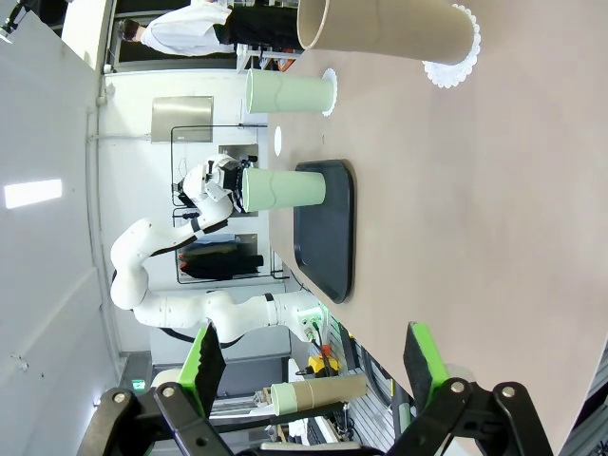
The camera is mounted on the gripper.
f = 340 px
1. Can you measure the spot at pixel (18, 179) to the spot at pixel (425, 425)? I need it in centimeters.
It comes to 293.3 cm.
2. If I'm looking through this camera, how far away is the spot at pixel (47, 151)? I need it in centimeters.
Maybe 244.5 cm.
3. The spot at pixel (47, 151) from the spot at pixel (389, 47), distance? I need it in centimeters.
Around 331.1 cm.
4. Between the spot at pixel (489, 289) and the spot at pixel (358, 148), which is nearer the lens?
I'd say the spot at pixel (489, 289).
5. the camera and the spot at pixel (18, 179) more than 79 cm apart?
Yes
6. The spot at pixel (425, 425) is it farther from camera than the spot at pixel (484, 307)?
No
7. Checking: how far is the spot at pixel (489, 289) from the spot at pixel (484, 307)? I need it in centimeters.
Straight line: 2.0 cm.
